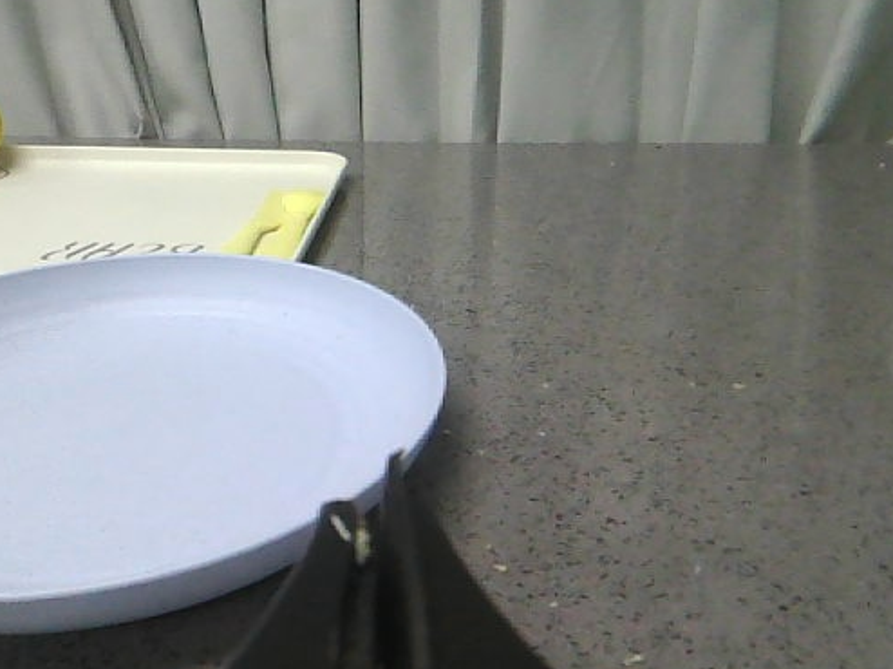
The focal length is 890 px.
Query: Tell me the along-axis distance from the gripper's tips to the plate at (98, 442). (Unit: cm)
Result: 18.3 cm
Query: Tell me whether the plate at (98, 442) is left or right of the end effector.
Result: left
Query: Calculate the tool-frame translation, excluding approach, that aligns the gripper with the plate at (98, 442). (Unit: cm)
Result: left 9.7 cm and down 8.1 cm
